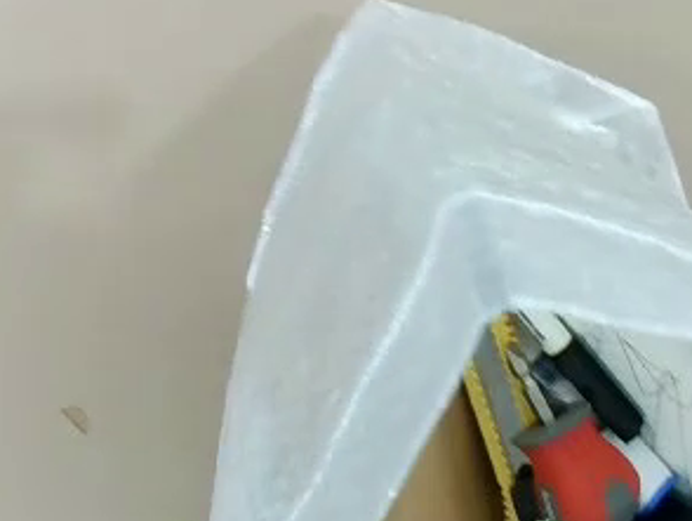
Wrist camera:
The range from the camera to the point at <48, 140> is 29.7 centimeters.
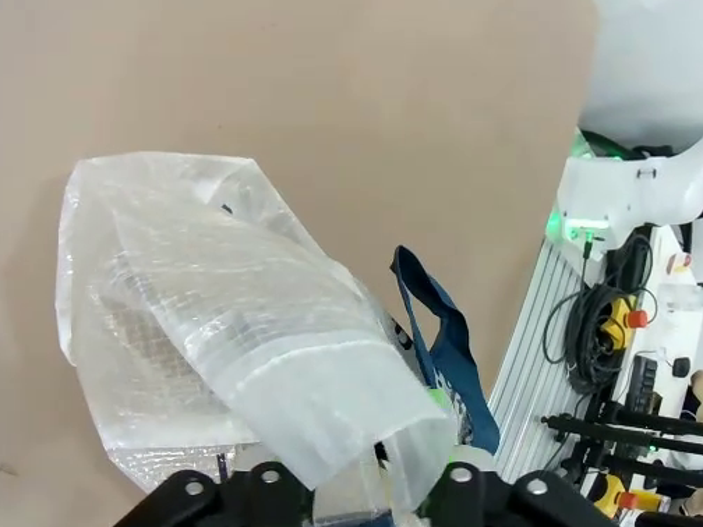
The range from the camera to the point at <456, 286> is 46.3 centimeters.
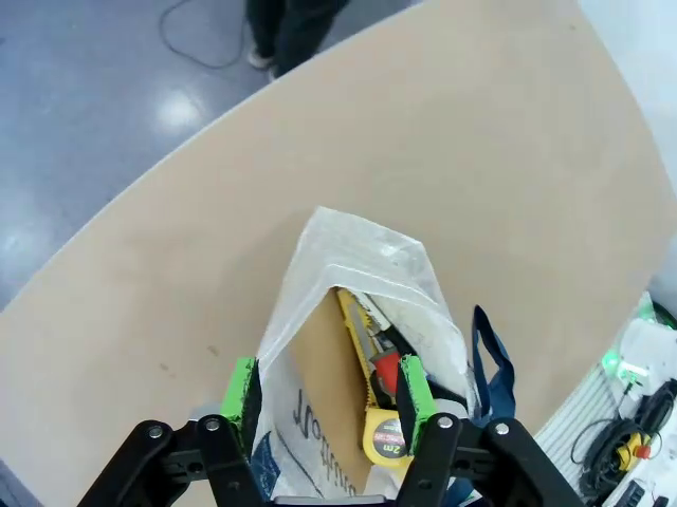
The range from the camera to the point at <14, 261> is 105.0 centimeters.
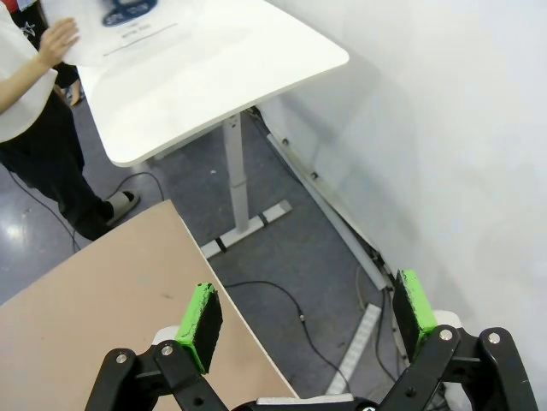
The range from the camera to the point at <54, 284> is 36.1 centimeters.
